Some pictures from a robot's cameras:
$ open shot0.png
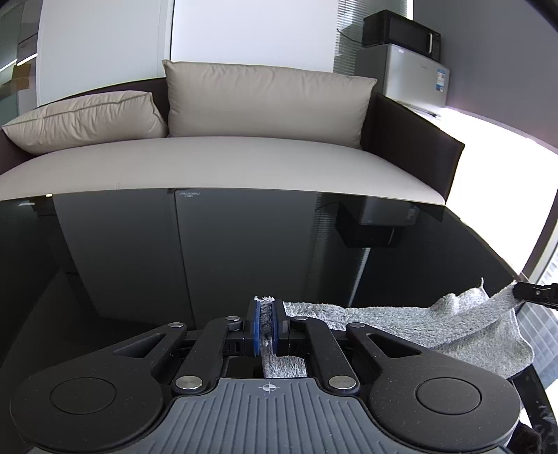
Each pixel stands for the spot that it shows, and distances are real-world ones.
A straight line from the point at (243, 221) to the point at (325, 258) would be 0.13 m long.
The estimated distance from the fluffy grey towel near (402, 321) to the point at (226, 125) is 1.06 m.
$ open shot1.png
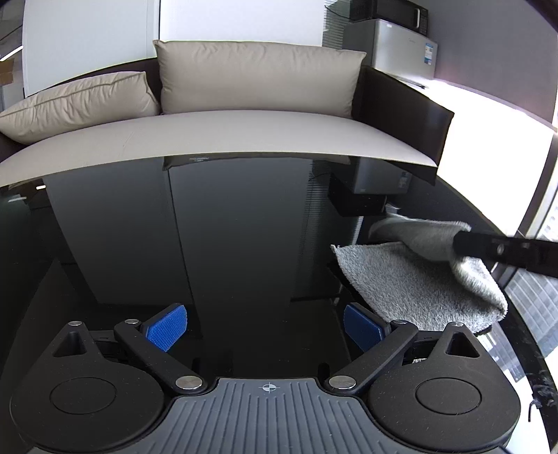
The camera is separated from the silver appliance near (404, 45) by 1.01 m.
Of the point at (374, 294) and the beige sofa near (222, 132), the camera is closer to the point at (374, 294).
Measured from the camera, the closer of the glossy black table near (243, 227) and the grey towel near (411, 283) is the grey towel.
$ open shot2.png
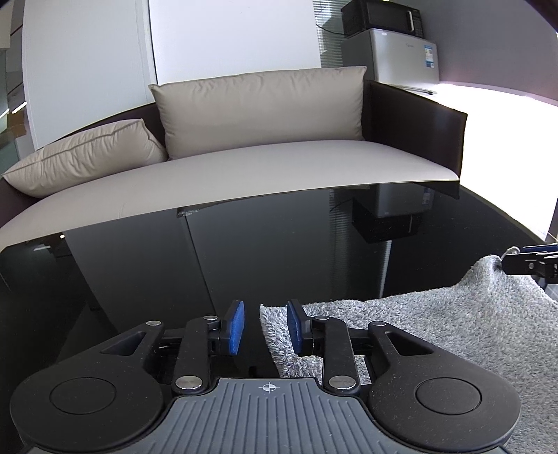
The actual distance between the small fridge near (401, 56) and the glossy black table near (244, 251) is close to 1.48 m.
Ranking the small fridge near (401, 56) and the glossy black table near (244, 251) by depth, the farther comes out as the small fridge.
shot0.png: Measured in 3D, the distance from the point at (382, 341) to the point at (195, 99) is 1.16 m.
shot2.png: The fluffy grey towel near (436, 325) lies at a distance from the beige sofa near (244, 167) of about 0.65 m.
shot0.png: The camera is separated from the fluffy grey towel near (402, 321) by 0.22 m.
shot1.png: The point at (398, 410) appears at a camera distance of 0.04 m.
